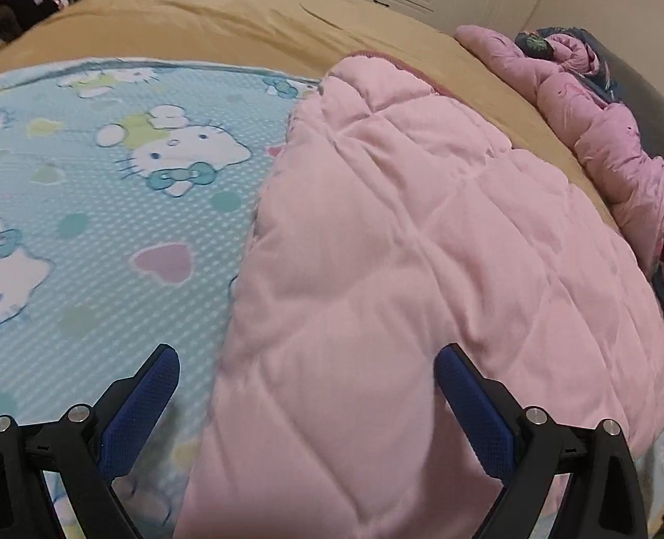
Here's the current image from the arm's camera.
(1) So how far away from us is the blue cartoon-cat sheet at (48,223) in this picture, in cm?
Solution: 14.2 centimeters.
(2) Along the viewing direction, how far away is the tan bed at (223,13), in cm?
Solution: 41.7 centimeters.
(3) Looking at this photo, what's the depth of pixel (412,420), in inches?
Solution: 4.3 inches.
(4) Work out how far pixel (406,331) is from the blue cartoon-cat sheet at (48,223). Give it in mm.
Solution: 221 millimeters.
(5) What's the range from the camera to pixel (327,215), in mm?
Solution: 141 millimeters.
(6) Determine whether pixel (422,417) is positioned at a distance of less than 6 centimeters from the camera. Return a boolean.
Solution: False
